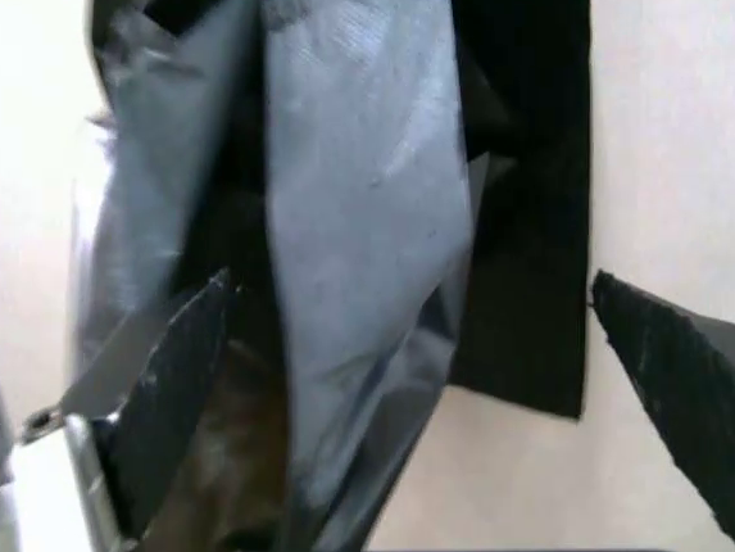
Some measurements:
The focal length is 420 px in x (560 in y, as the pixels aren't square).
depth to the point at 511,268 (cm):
28
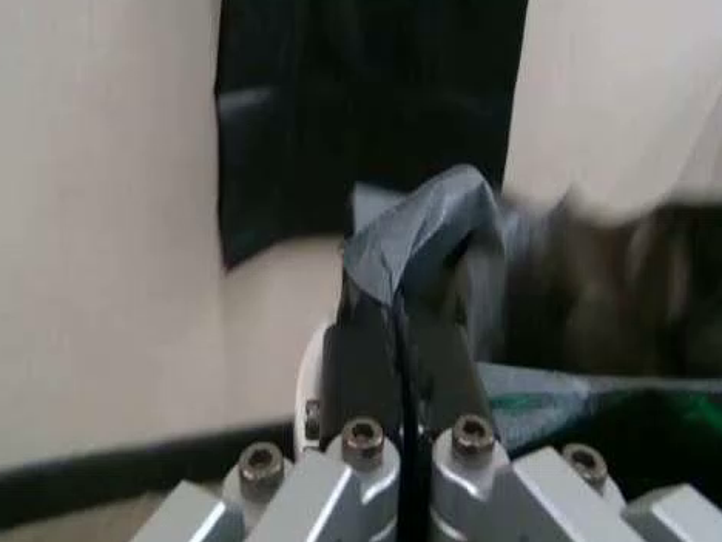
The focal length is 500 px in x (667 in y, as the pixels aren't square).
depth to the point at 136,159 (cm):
42
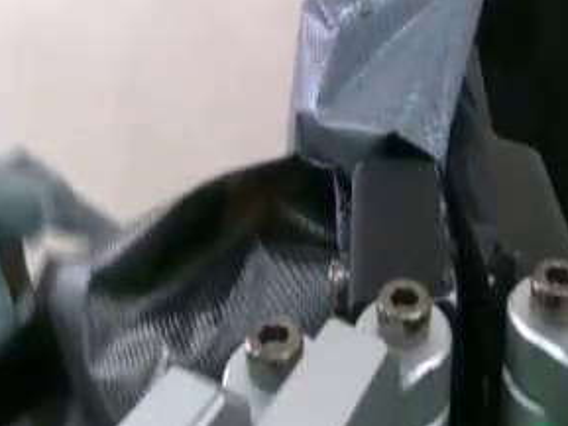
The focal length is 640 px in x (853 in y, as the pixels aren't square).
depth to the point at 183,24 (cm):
53
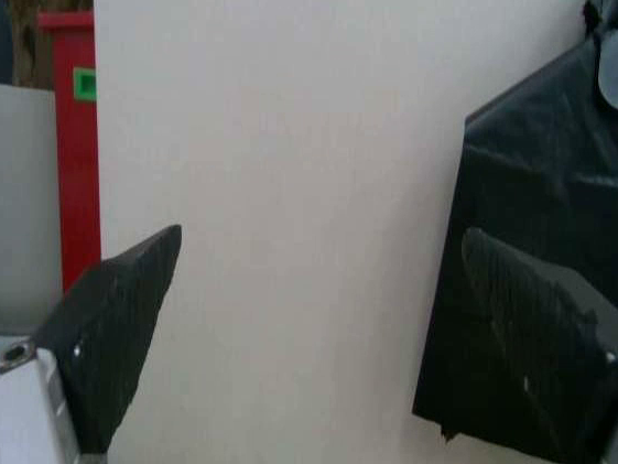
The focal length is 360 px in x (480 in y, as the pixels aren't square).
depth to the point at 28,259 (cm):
54
